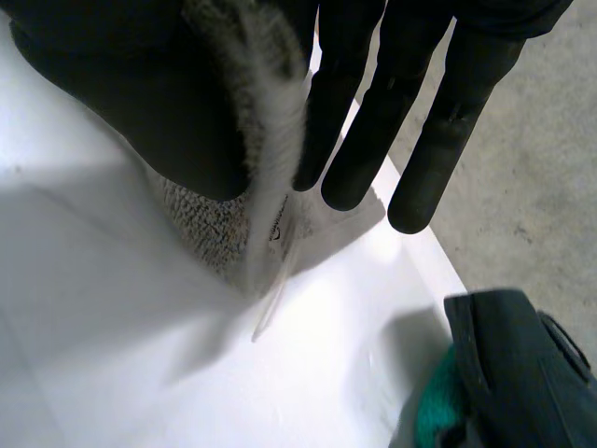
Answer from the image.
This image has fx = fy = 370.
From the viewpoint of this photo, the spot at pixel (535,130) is 490 millimetres away.
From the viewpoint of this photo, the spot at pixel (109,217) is 150 millimetres away.
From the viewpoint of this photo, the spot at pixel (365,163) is 130 millimetres away.
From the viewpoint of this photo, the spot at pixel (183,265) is 167 millimetres away.
